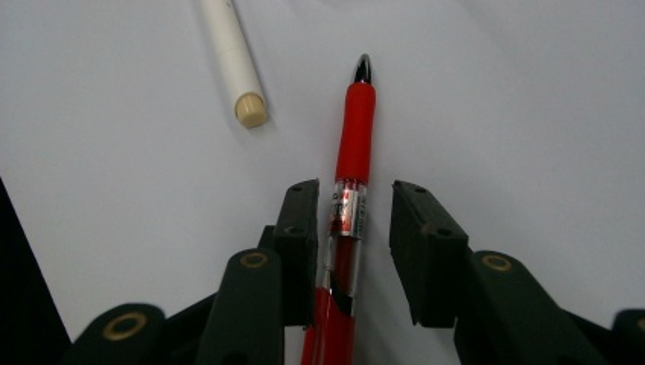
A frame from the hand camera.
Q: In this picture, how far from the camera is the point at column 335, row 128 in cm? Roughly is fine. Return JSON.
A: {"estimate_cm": 13}
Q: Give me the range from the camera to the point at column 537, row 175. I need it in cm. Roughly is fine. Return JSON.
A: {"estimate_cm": 12}
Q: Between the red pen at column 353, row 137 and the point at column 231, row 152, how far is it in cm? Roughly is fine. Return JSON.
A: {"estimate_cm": 5}
